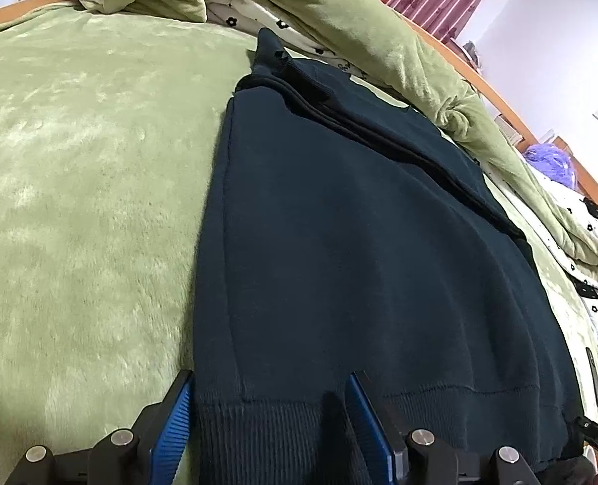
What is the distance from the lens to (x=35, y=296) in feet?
0.277

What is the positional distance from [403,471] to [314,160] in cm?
21.9

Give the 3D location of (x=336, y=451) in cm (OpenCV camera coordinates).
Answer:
(1.6, 7.8, 9.8)

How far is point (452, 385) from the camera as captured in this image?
136 mm

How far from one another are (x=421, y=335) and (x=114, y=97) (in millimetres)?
280

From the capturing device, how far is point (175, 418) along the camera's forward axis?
0.073 m

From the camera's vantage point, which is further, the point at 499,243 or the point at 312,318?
the point at 499,243

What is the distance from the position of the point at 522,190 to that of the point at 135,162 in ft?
2.980

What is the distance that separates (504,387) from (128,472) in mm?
190

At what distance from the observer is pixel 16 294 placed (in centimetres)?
8.0

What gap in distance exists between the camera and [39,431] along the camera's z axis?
59 mm

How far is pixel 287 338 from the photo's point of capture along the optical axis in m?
0.123

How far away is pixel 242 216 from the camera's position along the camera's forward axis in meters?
0.158

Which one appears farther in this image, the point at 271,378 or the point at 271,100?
the point at 271,100

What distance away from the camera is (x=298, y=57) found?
55.8 centimetres

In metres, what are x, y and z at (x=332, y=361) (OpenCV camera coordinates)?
(0.015, 0.051, 0.127)

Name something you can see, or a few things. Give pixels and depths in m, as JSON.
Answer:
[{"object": "dark navy sweater", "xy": [353, 261], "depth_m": 0.177}, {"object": "green plush bedcover", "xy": [26, 225], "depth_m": 0.098}]

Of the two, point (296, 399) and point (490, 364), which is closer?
point (296, 399)
